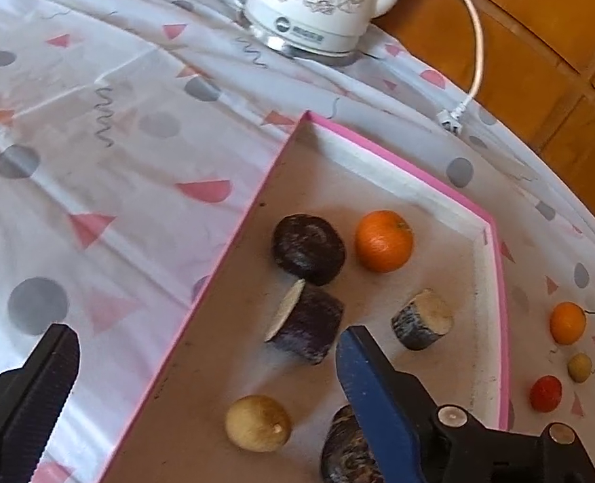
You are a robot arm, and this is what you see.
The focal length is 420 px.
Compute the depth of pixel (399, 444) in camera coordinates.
7.8 cm.

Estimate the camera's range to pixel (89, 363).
About 17.1 cm from the camera.

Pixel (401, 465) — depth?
Looks like 7.5 cm.

